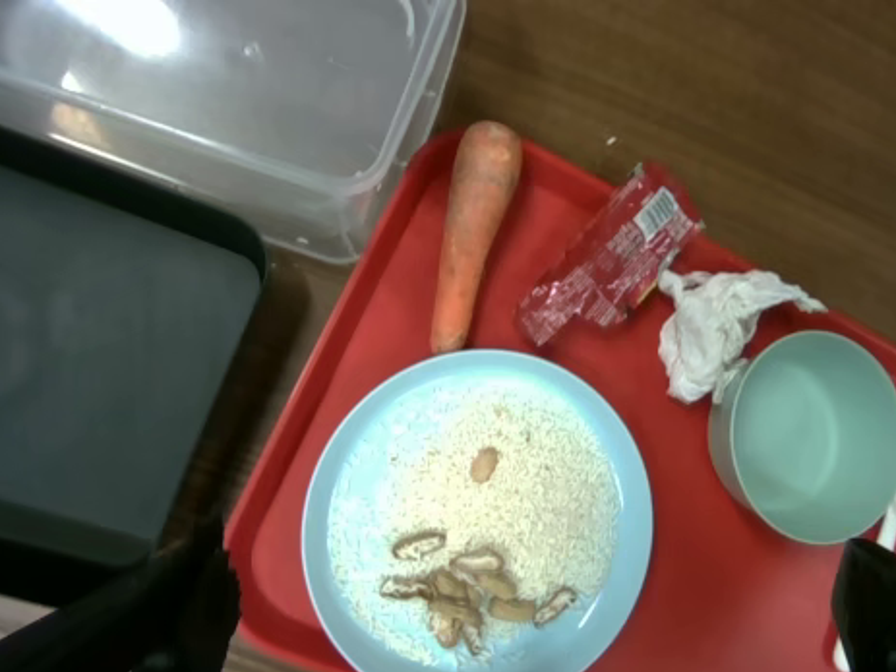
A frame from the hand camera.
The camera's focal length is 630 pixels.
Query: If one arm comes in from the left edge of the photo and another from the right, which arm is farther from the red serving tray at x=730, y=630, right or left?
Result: left
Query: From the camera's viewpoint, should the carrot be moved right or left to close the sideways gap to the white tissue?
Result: right
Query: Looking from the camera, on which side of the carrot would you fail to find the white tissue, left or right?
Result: left
